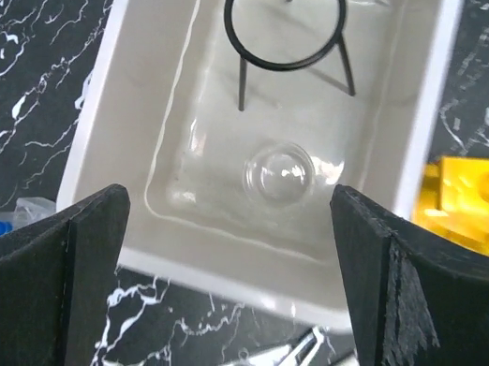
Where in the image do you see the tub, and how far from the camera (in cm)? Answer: (432,95), 23.5 cm
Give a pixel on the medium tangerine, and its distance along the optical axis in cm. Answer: I can't find the medium tangerine in this picture.
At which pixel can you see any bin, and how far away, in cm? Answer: (118,104), 28.4 cm
